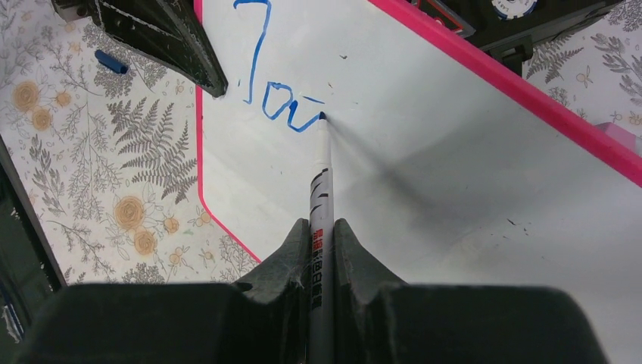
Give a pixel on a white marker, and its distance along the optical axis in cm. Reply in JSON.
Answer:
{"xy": [319, 197], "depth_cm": 13.9}

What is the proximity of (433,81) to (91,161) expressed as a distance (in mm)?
427

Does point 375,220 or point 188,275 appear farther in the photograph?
point 188,275

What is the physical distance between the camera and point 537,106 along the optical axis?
0.369 feet

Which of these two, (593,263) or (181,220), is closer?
(593,263)

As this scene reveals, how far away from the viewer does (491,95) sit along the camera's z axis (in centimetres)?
11.8

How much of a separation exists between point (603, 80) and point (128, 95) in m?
0.524

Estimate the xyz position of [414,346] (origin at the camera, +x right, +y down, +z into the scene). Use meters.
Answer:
(0.008, 0.014, 0.029)

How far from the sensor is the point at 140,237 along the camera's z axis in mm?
384

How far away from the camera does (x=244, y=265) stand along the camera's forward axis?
0.363 meters

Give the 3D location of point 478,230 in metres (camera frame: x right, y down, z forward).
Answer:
(0.073, 0.021, 0.154)

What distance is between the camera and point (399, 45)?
12.8cm

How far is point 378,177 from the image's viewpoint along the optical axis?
174 millimetres

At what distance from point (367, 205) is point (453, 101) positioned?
3.24 inches

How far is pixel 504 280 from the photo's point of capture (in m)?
0.161

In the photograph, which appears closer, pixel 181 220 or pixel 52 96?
pixel 181 220

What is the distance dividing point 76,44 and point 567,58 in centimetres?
57.2

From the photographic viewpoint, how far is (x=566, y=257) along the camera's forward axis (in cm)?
13.6
